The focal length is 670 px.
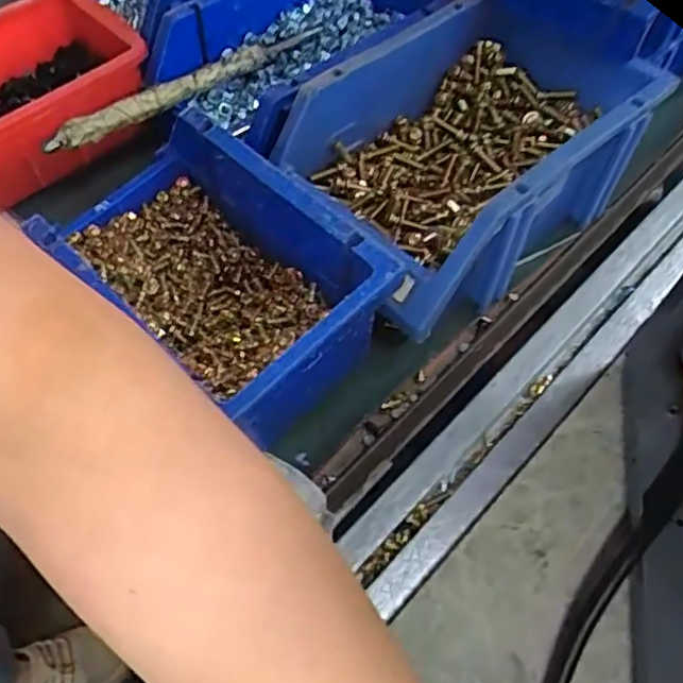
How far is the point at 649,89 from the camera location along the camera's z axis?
33.0 centimetres

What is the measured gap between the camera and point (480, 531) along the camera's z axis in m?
0.313

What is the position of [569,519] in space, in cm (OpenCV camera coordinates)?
(10.8, 8.4, 31.8)

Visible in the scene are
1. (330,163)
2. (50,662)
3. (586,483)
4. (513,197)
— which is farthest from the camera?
(50,662)

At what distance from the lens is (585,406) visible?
13.67 inches

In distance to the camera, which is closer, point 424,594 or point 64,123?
point 424,594

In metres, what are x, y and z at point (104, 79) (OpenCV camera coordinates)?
(-0.128, -0.142, 0.358)

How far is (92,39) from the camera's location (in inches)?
16.21

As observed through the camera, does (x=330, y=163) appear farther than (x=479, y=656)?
Yes

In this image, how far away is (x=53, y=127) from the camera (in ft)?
1.167

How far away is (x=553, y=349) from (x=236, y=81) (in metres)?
0.242

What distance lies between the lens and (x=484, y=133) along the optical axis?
38.0 cm

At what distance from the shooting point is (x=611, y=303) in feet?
1.293

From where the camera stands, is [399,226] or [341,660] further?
[399,226]

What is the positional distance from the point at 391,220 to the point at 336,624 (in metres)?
0.214

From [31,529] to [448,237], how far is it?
241 mm

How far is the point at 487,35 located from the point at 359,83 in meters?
0.090

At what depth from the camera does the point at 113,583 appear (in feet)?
0.561

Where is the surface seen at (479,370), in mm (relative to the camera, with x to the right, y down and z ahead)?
(73, 15, 357)

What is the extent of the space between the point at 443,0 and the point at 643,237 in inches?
7.06

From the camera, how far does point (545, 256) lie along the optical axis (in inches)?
14.64

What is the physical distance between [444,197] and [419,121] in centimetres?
5.1

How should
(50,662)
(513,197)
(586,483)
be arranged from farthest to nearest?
(50,662) → (586,483) → (513,197)
